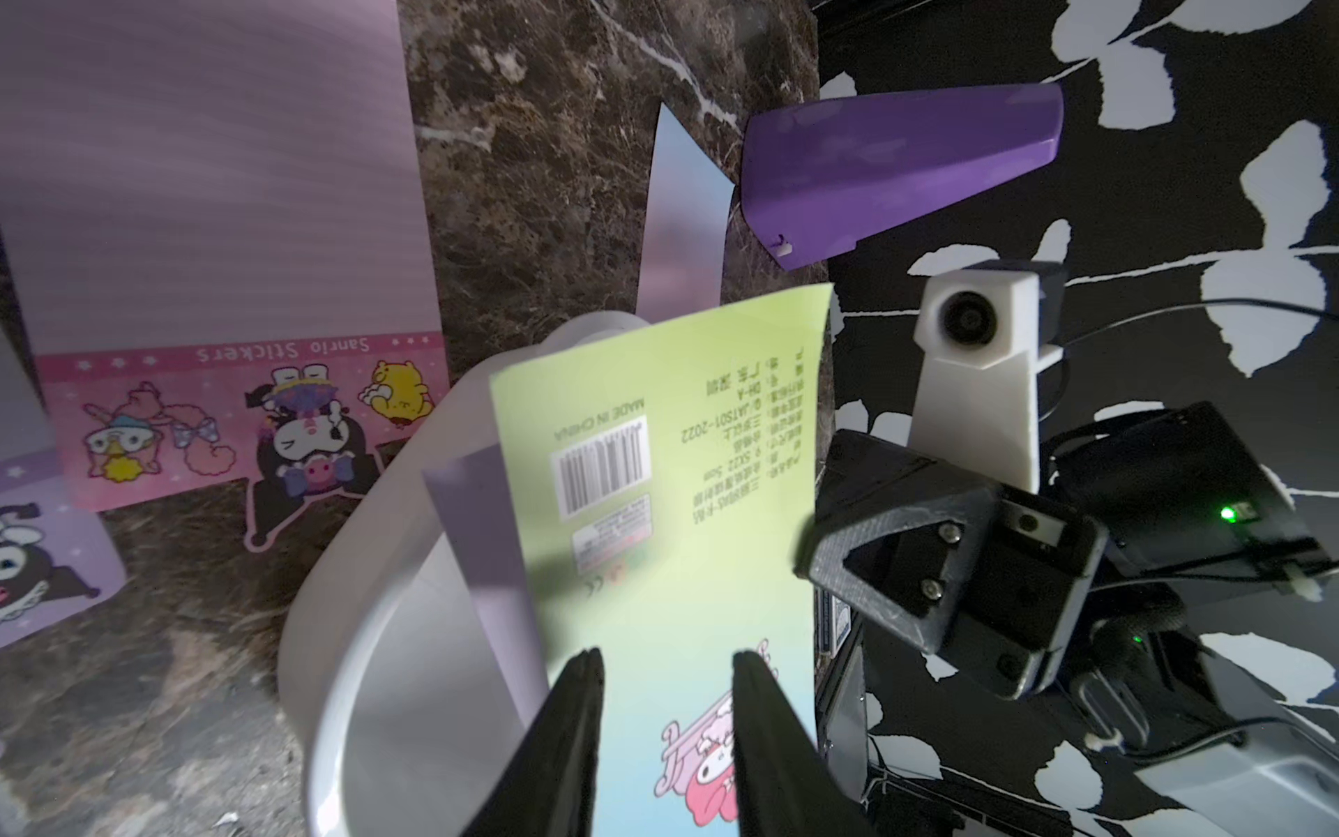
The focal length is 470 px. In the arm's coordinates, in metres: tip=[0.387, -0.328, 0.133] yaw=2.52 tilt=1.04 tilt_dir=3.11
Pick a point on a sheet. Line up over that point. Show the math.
Sheet: pixel (657, 425)
Spot straight below the gripper: (594, 648)
Offset right in the image ≈ 0.006 m
Offset up in the image ≈ 0.046 m
Image right, in the arm's axes = (cos(yaw), sin(yaw)) = (cos(2.52), sin(2.52)) = (-0.813, 0.582)
Image up, in the arm's axes = (-sin(yaw), cos(yaw)) = (-0.582, -0.813)
Move = offset right × image right + offset up × image up = 0.006 × (-0.813, 0.582) + 0.046 × (-0.582, -0.813) = (-0.032, -0.034) m
Target = tip + move = (0.387, -0.328) + (-0.032, -0.034) = (0.355, -0.362) m
Distance to move = √((-0.032)² + (-0.034)²) = 0.047 m
Lined up before the move (within 0.02 m)? 0.047 ≥ 0.02, so no
